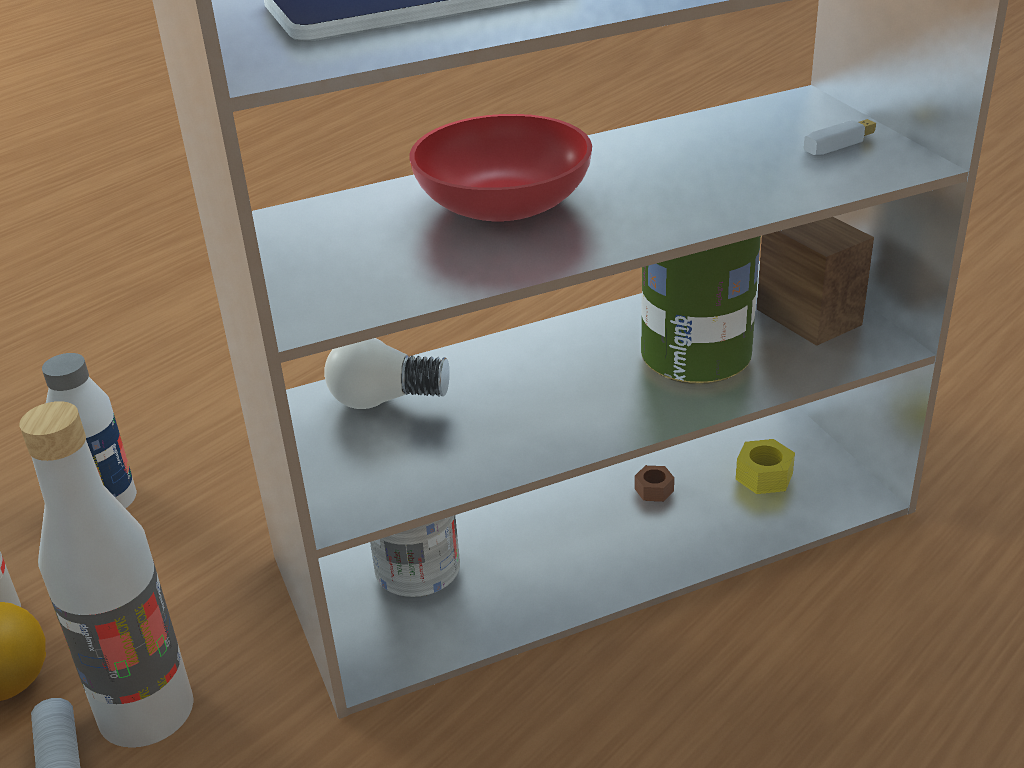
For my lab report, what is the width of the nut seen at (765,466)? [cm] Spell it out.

Four centimetres

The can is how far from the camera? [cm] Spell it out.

Seventy-six centimetres

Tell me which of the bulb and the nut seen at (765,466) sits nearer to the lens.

The bulb

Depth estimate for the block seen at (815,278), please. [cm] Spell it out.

Eighty centimetres

